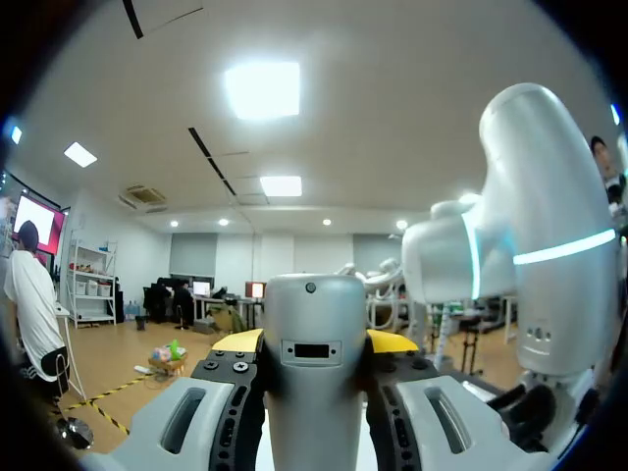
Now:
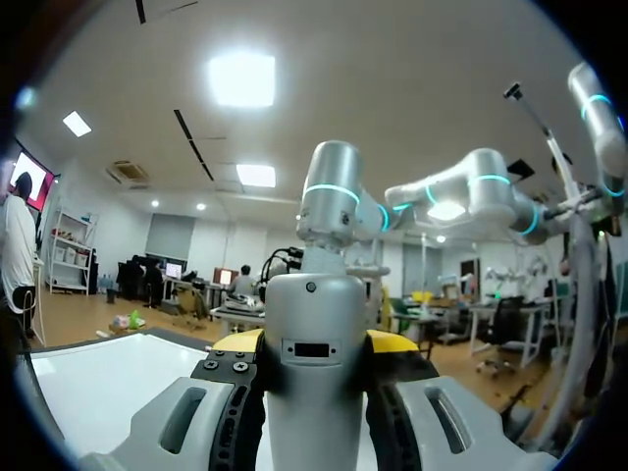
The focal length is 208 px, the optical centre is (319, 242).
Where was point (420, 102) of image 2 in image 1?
[446, 101]
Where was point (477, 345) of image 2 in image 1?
[511, 331]
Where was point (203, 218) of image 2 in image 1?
[226, 233]
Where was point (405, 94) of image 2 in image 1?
[432, 94]
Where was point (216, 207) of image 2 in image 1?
[240, 221]
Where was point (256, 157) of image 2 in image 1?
[281, 168]
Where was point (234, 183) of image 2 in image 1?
[257, 195]
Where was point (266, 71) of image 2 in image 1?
[290, 78]
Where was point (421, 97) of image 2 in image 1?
[447, 96]
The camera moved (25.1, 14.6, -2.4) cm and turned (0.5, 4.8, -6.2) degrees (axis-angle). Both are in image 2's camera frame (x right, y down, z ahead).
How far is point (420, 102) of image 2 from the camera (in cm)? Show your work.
In image 1: (446, 101)
Lens distortion: too large to triangulate
Depth by eye ≈ 145.9 cm
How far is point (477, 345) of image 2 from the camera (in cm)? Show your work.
In image 1: (511, 331)
Lens distortion: too large to triangulate
Depth by eye ≈ 231.3 cm
